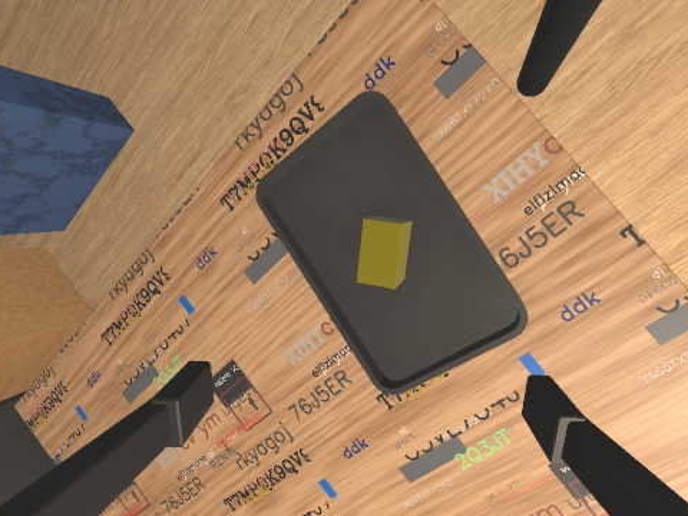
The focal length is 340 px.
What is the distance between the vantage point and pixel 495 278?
1.201ft

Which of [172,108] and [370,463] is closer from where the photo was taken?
[370,463]

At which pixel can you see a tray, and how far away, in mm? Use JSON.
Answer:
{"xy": [442, 258], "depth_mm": 383}

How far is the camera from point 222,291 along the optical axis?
1.650 ft

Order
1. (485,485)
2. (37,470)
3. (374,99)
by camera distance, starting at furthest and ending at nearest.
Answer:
(37,470) > (485,485) > (374,99)

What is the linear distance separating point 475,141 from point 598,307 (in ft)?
0.712

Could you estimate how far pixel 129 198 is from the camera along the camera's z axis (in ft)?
5.366

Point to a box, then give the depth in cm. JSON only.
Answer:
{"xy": [383, 251], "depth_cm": 35.2}

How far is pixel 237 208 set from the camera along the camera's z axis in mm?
474

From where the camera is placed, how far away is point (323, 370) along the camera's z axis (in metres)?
0.465

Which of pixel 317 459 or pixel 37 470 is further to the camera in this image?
pixel 37 470

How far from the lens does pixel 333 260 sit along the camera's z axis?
0.432 m

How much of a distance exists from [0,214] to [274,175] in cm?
168.0

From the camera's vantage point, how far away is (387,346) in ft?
1.388

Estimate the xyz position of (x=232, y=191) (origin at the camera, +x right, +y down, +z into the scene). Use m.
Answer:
(-0.146, -0.089, 0.472)

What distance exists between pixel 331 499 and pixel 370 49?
58.9 cm

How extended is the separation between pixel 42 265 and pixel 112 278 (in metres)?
0.370

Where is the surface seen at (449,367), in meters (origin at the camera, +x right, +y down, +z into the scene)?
(0.120, 0.124, 0.378)

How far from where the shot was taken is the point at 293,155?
407 mm
